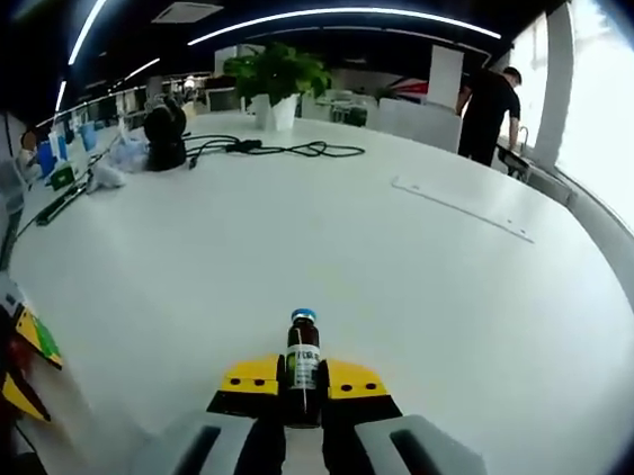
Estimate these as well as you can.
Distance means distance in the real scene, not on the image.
The distance of the spot at (349,226) from the spot at (249,231) is about 113 millimetres.
The distance of the spot at (190,122) from the spot at (467,160) is about 1261 millimetres.
The distance of the spot at (418,168) from the spot at (284,235) is about 415 millimetres.
